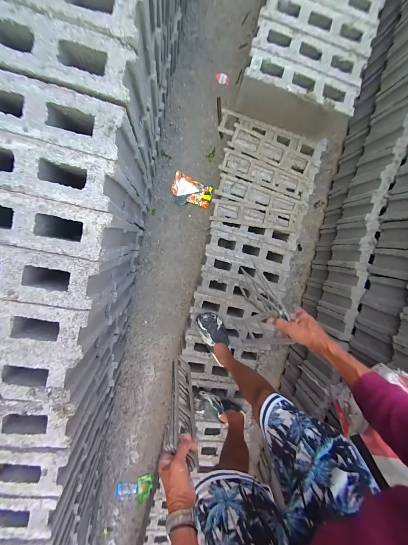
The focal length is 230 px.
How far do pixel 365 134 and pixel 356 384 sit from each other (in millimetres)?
1211

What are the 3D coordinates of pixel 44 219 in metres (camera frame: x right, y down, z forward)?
(-0.307, -0.102, 0.448)

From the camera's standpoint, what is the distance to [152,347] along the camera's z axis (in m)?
1.31

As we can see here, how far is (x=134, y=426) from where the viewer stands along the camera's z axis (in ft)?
4.43

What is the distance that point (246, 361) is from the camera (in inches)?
45.48

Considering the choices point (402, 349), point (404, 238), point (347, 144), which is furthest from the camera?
point (347, 144)

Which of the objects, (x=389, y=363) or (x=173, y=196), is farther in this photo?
(x=173, y=196)

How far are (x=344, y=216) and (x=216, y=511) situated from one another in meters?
1.19

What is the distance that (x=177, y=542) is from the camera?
394 mm

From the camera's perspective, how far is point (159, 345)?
4.314 feet

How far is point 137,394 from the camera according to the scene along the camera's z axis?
4.393ft

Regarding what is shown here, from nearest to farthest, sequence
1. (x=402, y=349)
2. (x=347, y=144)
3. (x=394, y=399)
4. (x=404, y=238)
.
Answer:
(x=394, y=399), (x=402, y=349), (x=404, y=238), (x=347, y=144)

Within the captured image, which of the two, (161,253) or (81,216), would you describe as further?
(161,253)

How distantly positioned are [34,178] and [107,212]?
13.5 cm

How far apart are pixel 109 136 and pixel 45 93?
0.12 metres

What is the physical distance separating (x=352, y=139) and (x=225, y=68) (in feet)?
2.50

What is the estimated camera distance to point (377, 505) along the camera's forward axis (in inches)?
8.38

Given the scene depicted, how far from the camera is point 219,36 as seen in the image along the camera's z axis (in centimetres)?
120.8

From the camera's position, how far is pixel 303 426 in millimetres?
539

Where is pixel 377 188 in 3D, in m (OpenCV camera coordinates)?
(0.695, -0.335, 0.934)

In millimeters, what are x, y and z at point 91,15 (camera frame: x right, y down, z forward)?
(-192, -438, 399)

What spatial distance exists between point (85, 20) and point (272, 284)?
0.99 m

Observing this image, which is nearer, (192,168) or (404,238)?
(404,238)
